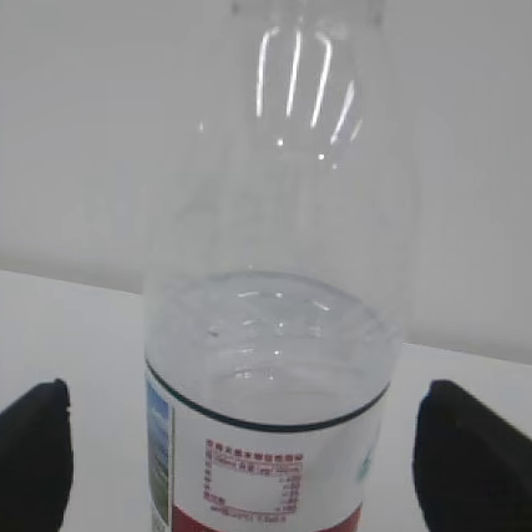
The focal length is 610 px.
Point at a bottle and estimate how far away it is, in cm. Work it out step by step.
Location: (244, 256)
Opposite edges: (146, 286), (404, 313)
Size in the image = √((404 - 146)² + (313 - 286)²) = 259 px
Physical size ≈ 17.1 cm
Distance = focal length × physical size / size in the image = 610 × 17.1 / 259 = 40.3 cm
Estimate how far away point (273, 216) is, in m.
0.369
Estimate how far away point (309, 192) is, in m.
0.357
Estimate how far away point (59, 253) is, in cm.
42.1
